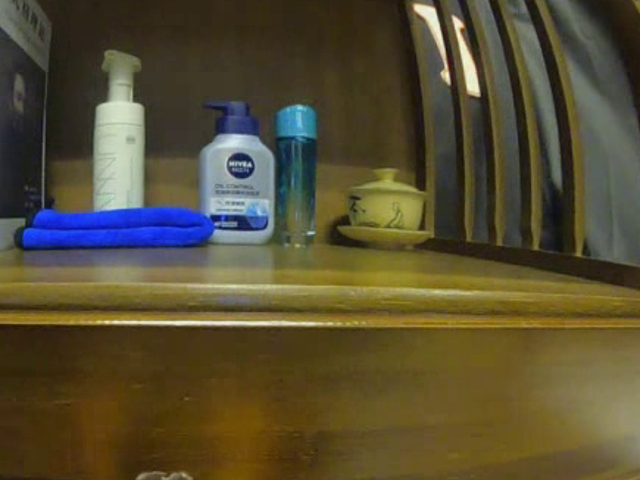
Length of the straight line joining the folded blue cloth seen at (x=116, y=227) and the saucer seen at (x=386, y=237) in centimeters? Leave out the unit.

23.2

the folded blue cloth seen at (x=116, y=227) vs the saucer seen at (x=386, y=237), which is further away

saucer

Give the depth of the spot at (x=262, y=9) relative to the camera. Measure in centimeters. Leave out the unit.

50.8

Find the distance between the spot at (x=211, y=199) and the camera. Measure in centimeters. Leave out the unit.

38.0

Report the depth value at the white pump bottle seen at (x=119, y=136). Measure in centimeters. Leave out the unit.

36.4

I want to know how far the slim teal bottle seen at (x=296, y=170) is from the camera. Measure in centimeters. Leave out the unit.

41.6

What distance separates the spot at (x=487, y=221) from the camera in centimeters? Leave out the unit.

41.8

